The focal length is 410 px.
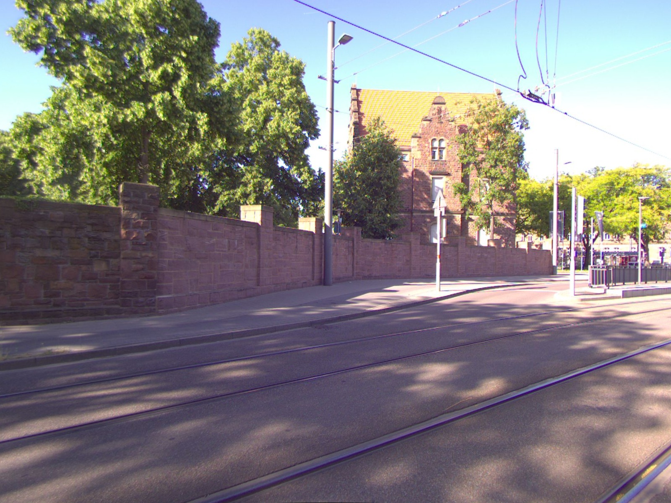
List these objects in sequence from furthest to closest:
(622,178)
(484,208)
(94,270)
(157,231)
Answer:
1. (622,178)
2. (484,208)
3. (157,231)
4. (94,270)

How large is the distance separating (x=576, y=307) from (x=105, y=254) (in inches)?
505

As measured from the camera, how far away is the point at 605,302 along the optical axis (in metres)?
14.2

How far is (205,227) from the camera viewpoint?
10629 mm

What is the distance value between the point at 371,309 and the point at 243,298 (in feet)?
11.7

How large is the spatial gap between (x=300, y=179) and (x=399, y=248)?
14.1 meters

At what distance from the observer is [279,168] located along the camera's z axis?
3409cm

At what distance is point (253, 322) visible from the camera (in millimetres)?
8315

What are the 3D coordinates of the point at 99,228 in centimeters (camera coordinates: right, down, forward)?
(-492, -47, 855)

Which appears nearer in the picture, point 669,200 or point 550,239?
point 550,239

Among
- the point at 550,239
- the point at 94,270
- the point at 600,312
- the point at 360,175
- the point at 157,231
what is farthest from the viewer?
the point at 550,239

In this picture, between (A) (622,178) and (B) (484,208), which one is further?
(A) (622,178)

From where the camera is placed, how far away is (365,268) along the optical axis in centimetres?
2210

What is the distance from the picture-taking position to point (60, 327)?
7.33m

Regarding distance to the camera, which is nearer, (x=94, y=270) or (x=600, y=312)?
(x=94, y=270)

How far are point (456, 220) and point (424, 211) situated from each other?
3.49 metres

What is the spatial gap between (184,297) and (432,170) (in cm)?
3752

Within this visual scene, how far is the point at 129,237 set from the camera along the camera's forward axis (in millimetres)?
8778

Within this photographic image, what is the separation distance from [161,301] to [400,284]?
36.4ft

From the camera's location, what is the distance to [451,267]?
27.2 meters

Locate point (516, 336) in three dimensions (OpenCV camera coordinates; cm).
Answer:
(346, 156, 790)

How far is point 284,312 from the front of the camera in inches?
373

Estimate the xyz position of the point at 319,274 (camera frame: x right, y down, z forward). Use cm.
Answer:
(-68, 92, 1735)
